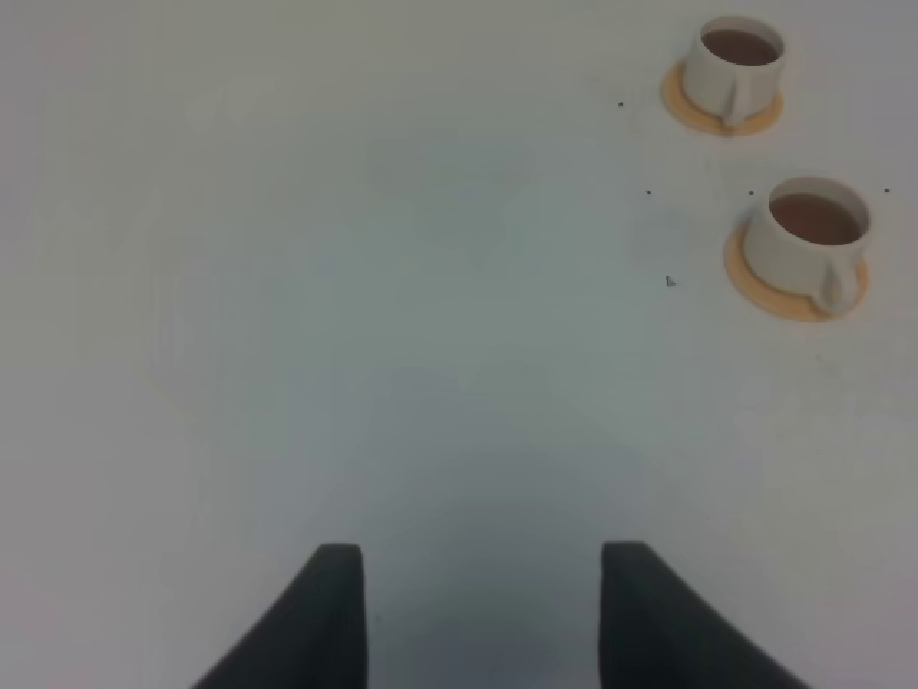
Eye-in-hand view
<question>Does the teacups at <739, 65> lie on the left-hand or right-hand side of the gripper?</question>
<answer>right</answer>
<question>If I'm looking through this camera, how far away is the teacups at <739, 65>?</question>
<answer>0.440 m</answer>
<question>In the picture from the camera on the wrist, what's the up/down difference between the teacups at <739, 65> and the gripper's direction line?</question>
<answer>up by 0.034 m</answer>
